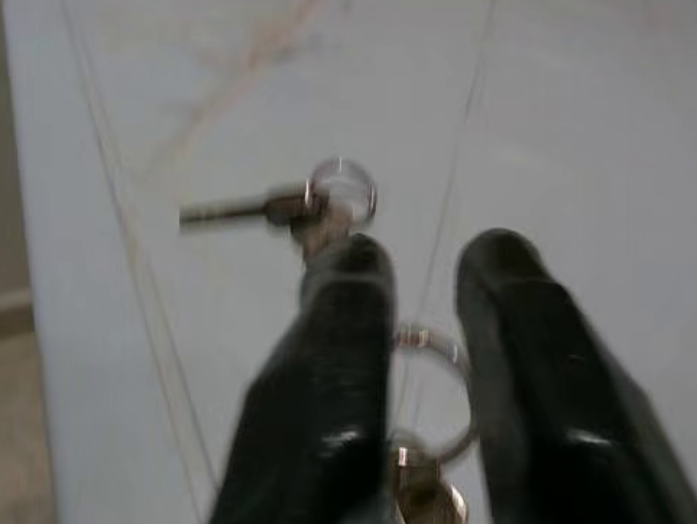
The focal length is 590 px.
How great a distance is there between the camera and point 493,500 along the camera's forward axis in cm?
8.0

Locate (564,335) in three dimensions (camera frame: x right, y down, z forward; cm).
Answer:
(2.6, 0.9, 6.9)

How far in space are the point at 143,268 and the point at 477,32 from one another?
246 mm

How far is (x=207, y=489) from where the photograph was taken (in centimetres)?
13.3

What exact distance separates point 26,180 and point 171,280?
7.1 cm

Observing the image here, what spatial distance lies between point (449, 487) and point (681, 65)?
0.319 m

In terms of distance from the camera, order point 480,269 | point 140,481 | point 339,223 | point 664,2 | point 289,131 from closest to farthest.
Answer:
point 480,269
point 140,481
point 339,223
point 289,131
point 664,2

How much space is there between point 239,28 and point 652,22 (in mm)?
283

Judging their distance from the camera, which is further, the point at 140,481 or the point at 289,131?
the point at 289,131

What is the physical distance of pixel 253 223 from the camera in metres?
0.195

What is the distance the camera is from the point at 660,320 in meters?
0.183

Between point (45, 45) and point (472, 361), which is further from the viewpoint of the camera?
point (45, 45)

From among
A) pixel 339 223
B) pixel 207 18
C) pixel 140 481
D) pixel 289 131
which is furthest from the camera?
pixel 207 18

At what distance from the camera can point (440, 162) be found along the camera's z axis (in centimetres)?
23.1

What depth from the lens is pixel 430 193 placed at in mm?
216

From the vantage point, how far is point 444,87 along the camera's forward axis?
0.278 metres

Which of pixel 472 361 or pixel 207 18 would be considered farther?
pixel 207 18

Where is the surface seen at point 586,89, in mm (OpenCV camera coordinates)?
(125, -91, 296)

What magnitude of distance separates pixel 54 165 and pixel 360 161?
11.0cm

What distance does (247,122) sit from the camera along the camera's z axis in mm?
238

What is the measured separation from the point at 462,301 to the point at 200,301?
9.0 centimetres

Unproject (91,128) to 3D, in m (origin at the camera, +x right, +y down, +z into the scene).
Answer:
(-0.098, -0.052, 0.225)

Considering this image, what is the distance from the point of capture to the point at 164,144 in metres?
0.222
